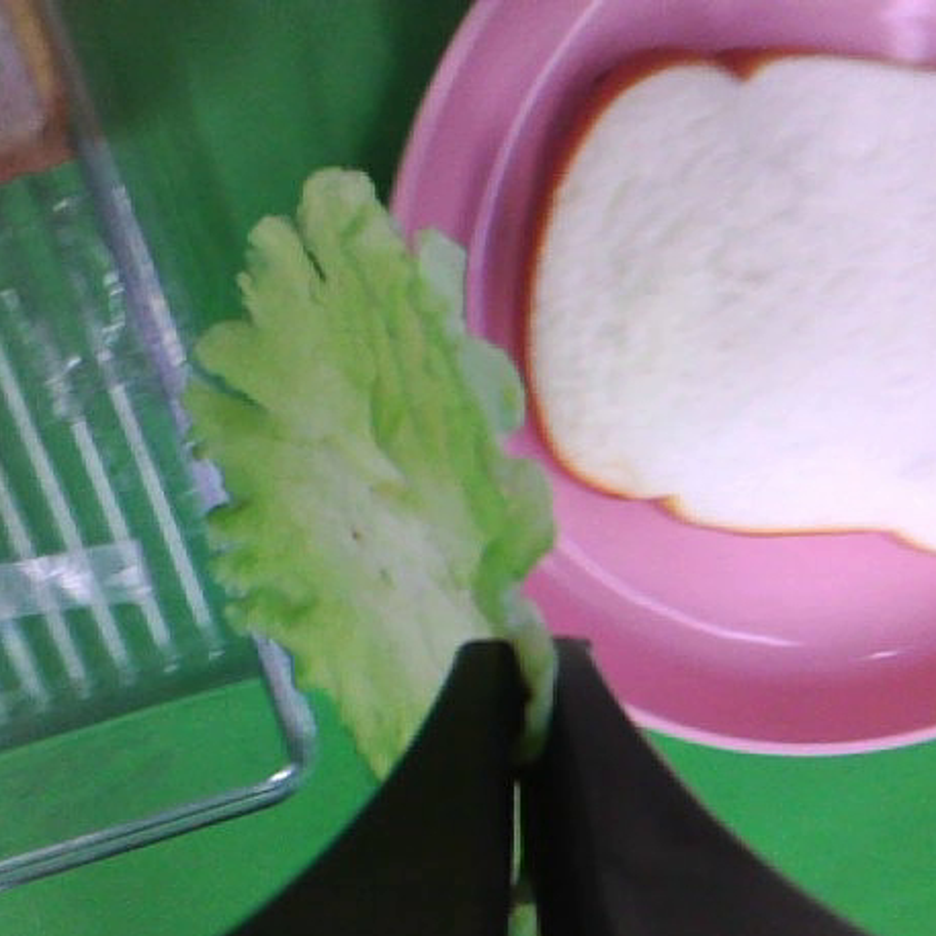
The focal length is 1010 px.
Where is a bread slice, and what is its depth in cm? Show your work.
Position in the image: (832, 287)
Edges: (799, 530), (879, 64)
Span in pixels = √((879 - 799)² + (530 - 64)²) = 473 px
Physical span ≈ 10.0 cm
Depth = focal length · physical span / span in pixels = 1010 · 10.0 / 473 = 21.4 cm
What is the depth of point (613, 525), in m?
0.243
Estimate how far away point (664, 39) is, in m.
0.213
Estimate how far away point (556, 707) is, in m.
0.098
